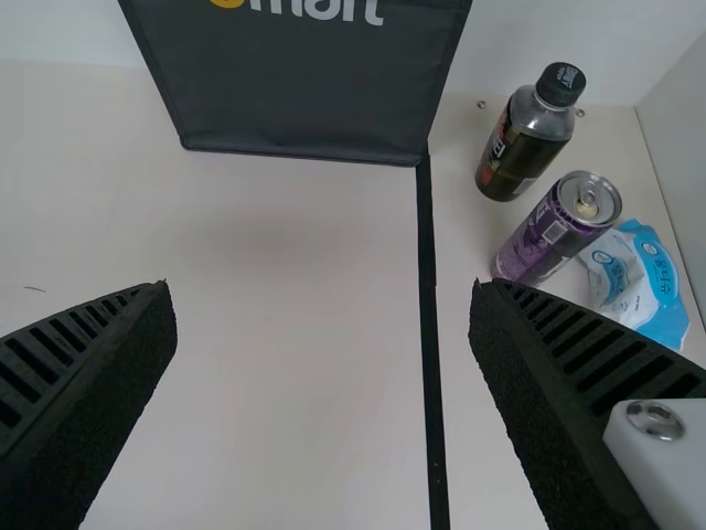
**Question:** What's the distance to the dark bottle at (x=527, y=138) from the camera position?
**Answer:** ~0.430 meters

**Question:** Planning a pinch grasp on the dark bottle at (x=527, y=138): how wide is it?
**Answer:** ~0.071 meters

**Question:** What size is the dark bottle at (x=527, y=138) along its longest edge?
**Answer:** ~0.165 meters

